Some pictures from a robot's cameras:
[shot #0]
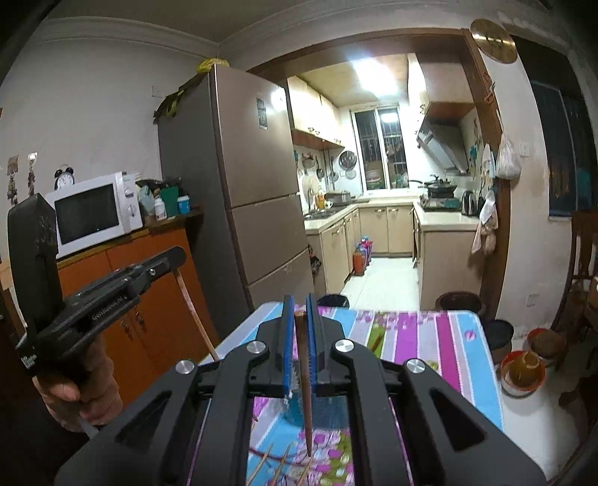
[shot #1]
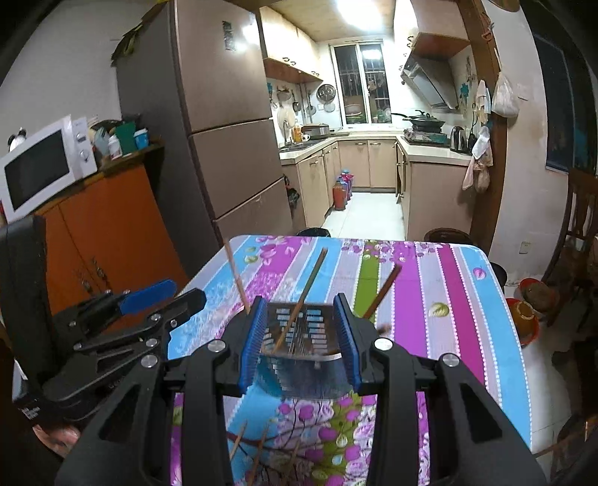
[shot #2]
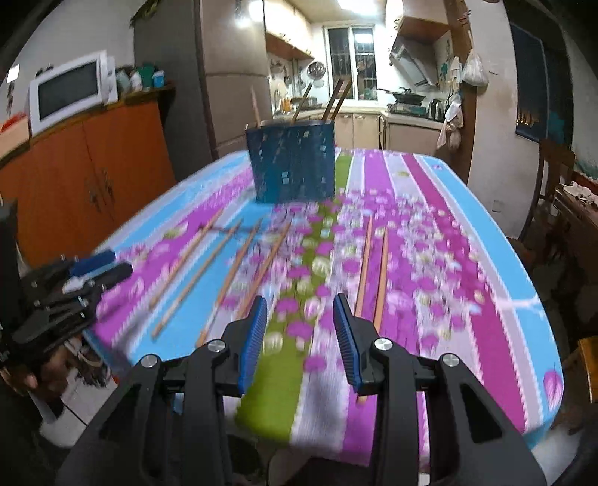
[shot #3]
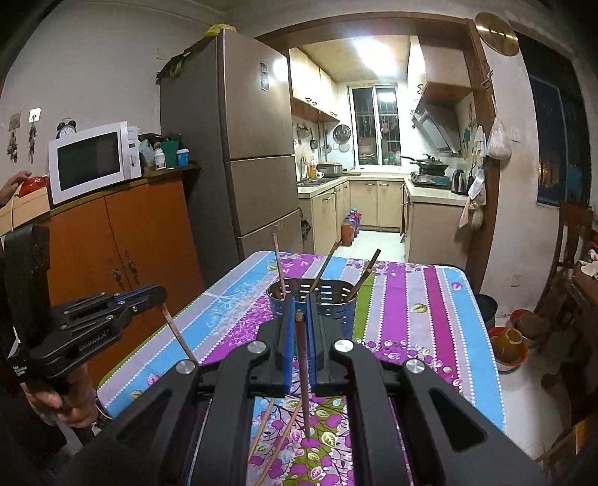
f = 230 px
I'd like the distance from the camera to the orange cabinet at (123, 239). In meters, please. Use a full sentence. The distance between the lens and the orange cabinet at (123, 239) is 0.72 m.
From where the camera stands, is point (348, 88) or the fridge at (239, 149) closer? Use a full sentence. Of the fridge at (239, 149) and point (348, 88), the one nearer the lens is the fridge at (239, 149).
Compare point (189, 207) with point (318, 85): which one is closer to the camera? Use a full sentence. Of point (189, 207) and point (318, 85), the camera is closer to point (189, 207).
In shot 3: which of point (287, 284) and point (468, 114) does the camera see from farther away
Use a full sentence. Comparing point (468, 114) and point (287, 284), the more distant object is point (468, 114).
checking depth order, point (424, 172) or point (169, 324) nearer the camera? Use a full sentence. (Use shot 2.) From the camera's viewpoint, the closer of point (424, 172) and point (169, 324) is point (169, 324).
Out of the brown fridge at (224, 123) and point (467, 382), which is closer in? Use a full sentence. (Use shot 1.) Measured from the camera, the closer of the brown fridge at (224, 123) and point (467, 382) is point (467, 382).
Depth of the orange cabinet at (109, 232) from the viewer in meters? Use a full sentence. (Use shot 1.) From the lens, the orange cabinet at (109, 232) is about 0.63 m away.
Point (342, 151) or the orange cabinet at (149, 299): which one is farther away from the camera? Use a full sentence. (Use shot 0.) Of the two, point (342, 151) and the orange cabinet at (149, 299), the farther is point (342, 151).
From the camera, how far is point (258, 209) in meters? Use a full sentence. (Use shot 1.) The depth of point (258, 209) is 1.09 m.
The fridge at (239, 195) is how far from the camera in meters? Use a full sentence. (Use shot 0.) From where the picture was taken, the fridge at (239, 195) is about 0.95 m away.
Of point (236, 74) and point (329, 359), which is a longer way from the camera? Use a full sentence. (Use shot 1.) Of point (236, 74) and point (329, 359), the one with the larger depth is point (236, 74).
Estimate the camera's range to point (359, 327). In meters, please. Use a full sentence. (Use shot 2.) The camera is separated from point (359, 327) by 0.09 m.
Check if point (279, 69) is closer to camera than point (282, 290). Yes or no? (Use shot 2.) No.
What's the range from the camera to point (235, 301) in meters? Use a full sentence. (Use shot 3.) The distance from the camera to point (235, 301) is 0.61 m.
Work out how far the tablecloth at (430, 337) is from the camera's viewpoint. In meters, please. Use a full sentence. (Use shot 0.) The tablecloth at (430, 337) is at a depth of 0.52 m.
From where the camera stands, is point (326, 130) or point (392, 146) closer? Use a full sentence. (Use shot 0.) Of point (326, 130) and point (392, 146), the camera is closer to point (326, 130).
